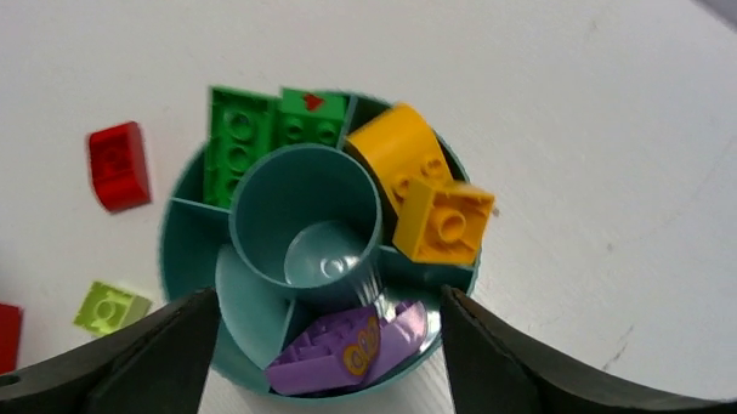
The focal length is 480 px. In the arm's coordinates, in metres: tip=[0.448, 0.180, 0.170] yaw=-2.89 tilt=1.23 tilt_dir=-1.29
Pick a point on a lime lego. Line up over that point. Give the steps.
Lime lego: pixel (111, 308)
Going straight down, the gripper lands at: (344, 328)
Gap right in the image ≈ -0.153 m
Gap up in the image ≈ 0.026 m
Image right, in the arm's axes = (cos(yaw), sin(yaw)) = (cos(-2.89), sin(-2.89)) = (-0.969, -0.249)
Image up, in the arm's axes = (-sin(yaw), cos(yaw)) = (0.249, -0.969)
Move = gap right * image right + gap up * image up = -0.153 * (-0.969, -0.249) + 0.026 * (0.249, -0.969) = (0.155, 0.013) m
Goal = tip + move = (0.448, 0.180) + (0.155, 0.013) = (0.603, 0.193) m
Distance to move = sqrt(0.155^2 + 0.013^2) = 0.156 m
Lined up before the move (within 0.02 m)? 0.156 >= 0.02, so no
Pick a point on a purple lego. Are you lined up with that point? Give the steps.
Purple lego: pixel (336, 349)
Going straight down, the gripper lands at: (344, 328)
Gap right in the image ≈ -0.002 m
Gap up in the image ≈ -0.010 m
Image right, in the arm's axes = (cos(yaw), sin(yaw)) = (cos(-2.89), sin(-2.89)) = (-0.969, -0.249)
Image up, in the arm's axes = (-sin(yaw), cos(yaw)) = (0.249, -0.969)
Move = gap right * image right + gap up * image up = -0.002 * (-0.969, -0.249) + (-0.010) * (0.249, -0.969) = (-0.001, 0.010) m
Goal = tip + move = (0.448, 0.180) + (-0.001, 0.010) = (0.447, 0.190) m
Distance to move = sqrt((-0.001)^2 + 0.010^2) = 0.010 m
Lined up (within 0.02 m)? 0.010 < 0.02, so yes
